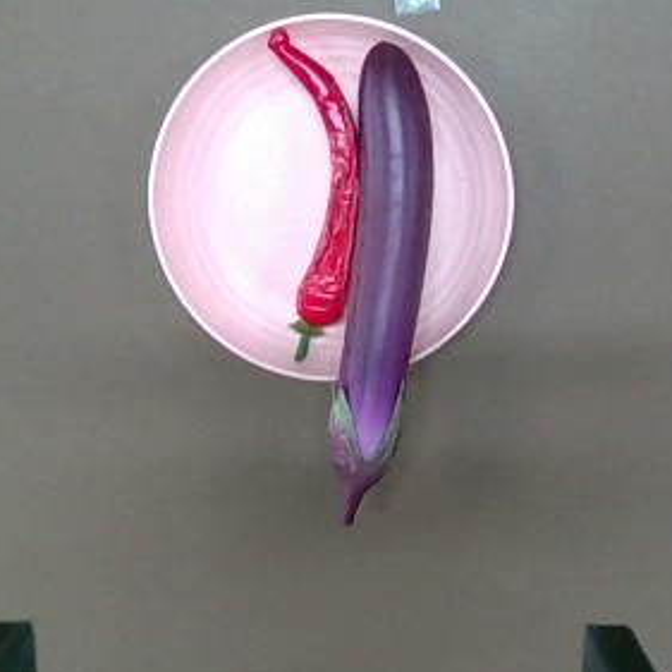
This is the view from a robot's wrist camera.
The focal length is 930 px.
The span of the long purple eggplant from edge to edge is 3.5cm.
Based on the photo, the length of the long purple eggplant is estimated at 22.7cm.
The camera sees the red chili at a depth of 50.0cm.
